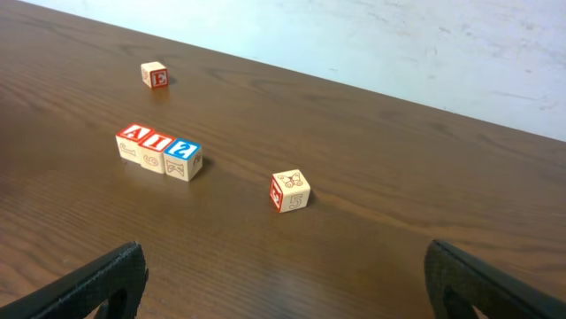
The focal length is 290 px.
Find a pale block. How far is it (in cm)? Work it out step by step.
Pixel: (152, 146)
Edges: (148, 169), (159, 133)
Size in the image = √((159 − 148)² + (169 − 133)²) = 38 px
Physical size ≈ 4.0 cm
Distance = focal length × physical size ÷ size in the image = 290 × 4.0 ÷ 38 = 30.5 cm
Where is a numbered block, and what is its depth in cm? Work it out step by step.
Pixel: (289, 190)
Edges: (285, 172), (294, 209)
Size in the image = √((294 − 285)² + (209 − 172)²) = 38 px
Physical size ≈ 4.0 cm
Distance = focal length × physical size ÷ size in the image = 290 × 4.0 ÷ 38 = 30.5 cm
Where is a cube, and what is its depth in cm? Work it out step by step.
Pixel: (154, 70)
Edges: (153, 62), (157, 87)
Size in the image = √((157 − 153)² + (87 − 62)²) = 25 px
Physical size ≈ 4.0 cm
Distance = focal length × physical size ÷ size in the image = 290 × 4.0 ÷ 25 = 46.4 cm
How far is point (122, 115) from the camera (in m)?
0.386
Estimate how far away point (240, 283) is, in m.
0.229
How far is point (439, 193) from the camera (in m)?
0.353
